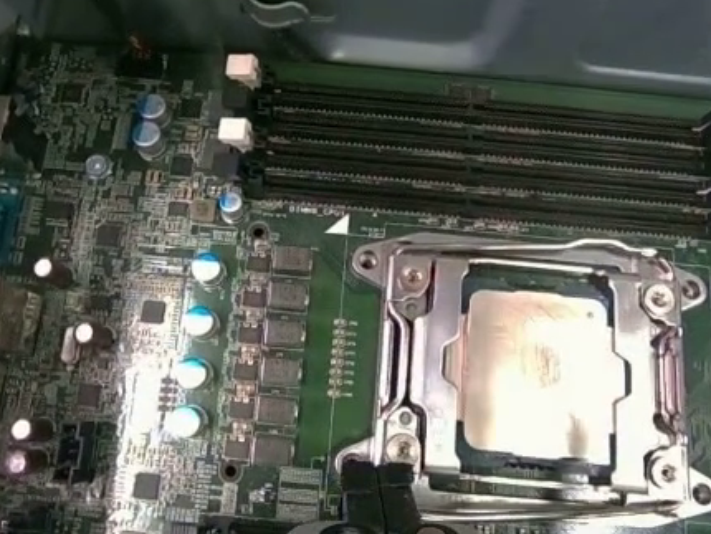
direct distance point <30, 295>–the cpu cover located at <414, 331> = 10.4 centimetres
direct distance point <22, 496>–point <263, 227> = 9.5 centimetres
direct distance point <549, 4>–point <420, 190> = 6.1 centimetres
direct distance point <672, 420>–point <599, 4> = 11.2 centimetres
the cpu cover located at <414, 331> depth value = 18.1 centimetres
point <22, 496> camera distance = 16.9 centimetres
camera depth of point <599, 4> = 17.1 centimetres
